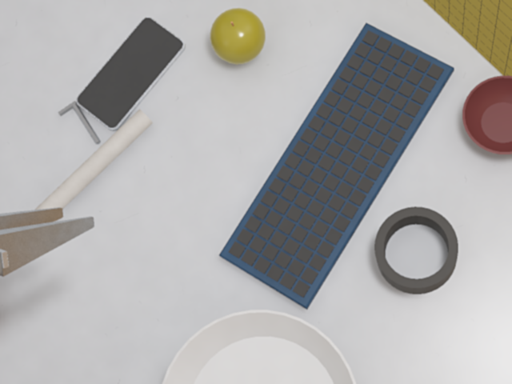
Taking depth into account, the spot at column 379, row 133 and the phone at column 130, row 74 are 0.34 metres apart.
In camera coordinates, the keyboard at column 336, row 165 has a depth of 1.29 metres.
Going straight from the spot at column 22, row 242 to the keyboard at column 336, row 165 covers 0.46 metres.
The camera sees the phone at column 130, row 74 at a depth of 1.37 metres.
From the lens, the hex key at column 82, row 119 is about 1.37 metres away.
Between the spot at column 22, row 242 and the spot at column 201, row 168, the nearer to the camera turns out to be the spot at column 22, row 242.
